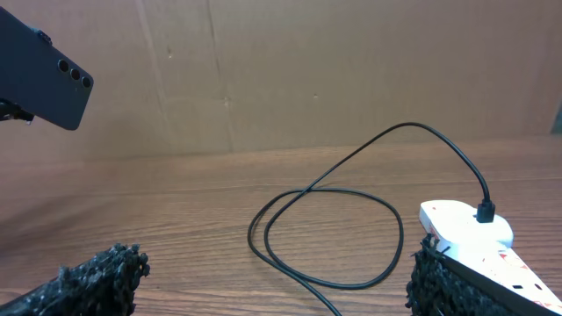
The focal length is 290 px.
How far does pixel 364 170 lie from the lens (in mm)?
521

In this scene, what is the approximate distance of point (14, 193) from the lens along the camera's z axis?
601 millimetres

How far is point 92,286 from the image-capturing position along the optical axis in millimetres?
71

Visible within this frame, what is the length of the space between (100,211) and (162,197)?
107 mm

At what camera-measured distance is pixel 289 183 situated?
51.2 cm

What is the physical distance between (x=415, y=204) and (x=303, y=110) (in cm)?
29.6

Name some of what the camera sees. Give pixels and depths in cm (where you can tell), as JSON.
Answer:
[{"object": "cable", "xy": [325, 229]}, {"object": "cardboard wall", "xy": [306, 71], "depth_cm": 57.5}]

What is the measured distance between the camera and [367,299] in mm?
286

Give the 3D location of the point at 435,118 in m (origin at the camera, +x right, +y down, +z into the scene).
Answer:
(0.323, -0.080, 0.585)

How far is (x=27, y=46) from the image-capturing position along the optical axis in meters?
0.28

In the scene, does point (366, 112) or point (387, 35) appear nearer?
point (387, 35)

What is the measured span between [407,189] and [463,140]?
0.24 meters

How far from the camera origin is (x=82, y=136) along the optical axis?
690mm

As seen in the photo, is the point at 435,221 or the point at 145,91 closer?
the point at 435,221

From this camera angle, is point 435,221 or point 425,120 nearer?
point 435,221

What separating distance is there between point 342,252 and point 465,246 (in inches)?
5.18

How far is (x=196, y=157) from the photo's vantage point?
0.67 m

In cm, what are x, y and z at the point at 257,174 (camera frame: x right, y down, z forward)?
(-4.0, 3.4, 55.4)
